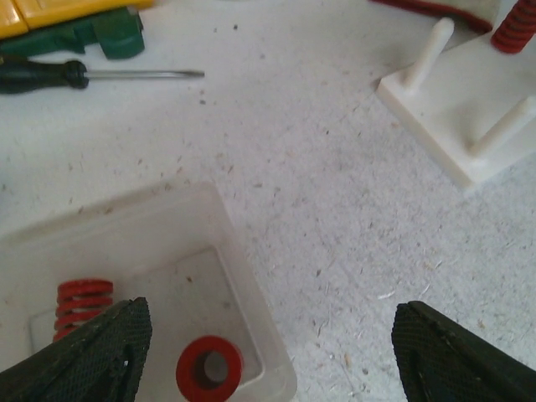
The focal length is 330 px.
Along where the gripper points, the separation between its tips and the red spring located at (82, 297) is 0.070 metres.
The side-to-side move that centers the gripper on the red spring located at (82, 297) is 0.109 metres to the left.
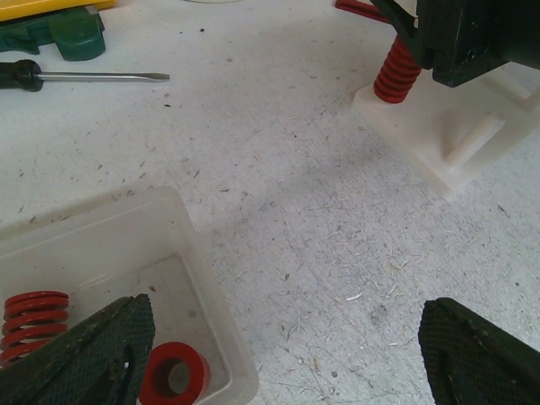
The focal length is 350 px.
Along where the gripper points, the separation between its tips and the red spring located at (397, 76) is 0.218 metres.
The side-to-side move that centers the gripper on the red spring located at (397, 76) is 0.083 metres to the right.
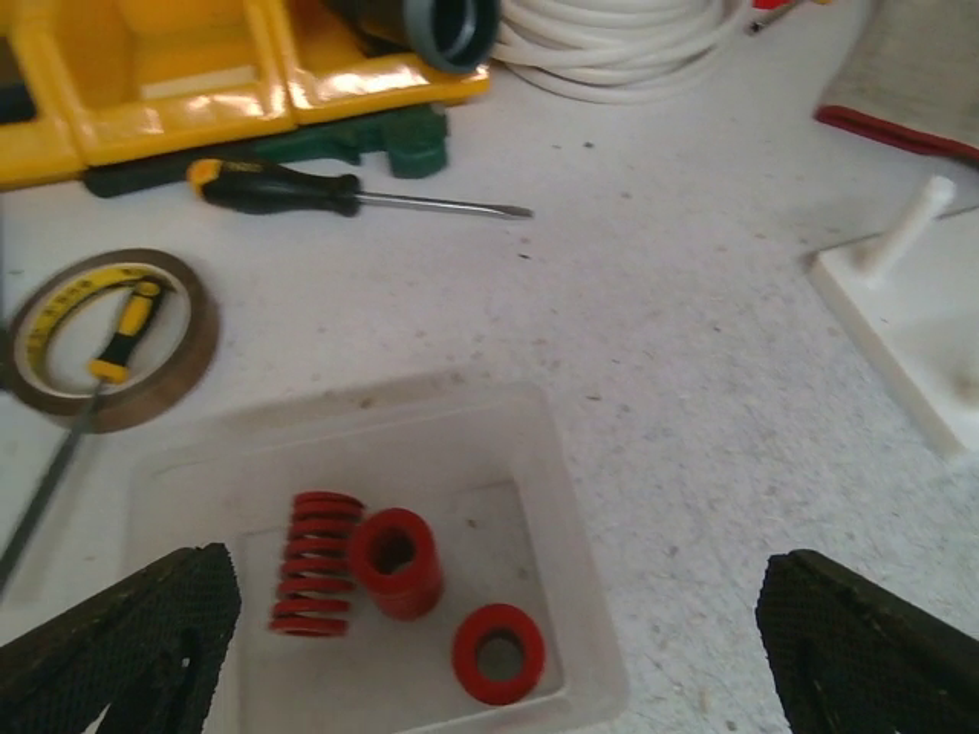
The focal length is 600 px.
Along where the gripper points, the separation between its tips and the large red spring located at (314, 574) is 0.099 metres.
The side-to-side move that centers the gripper on the large red spring located at (314, 574) is 0.072 metres to the left.
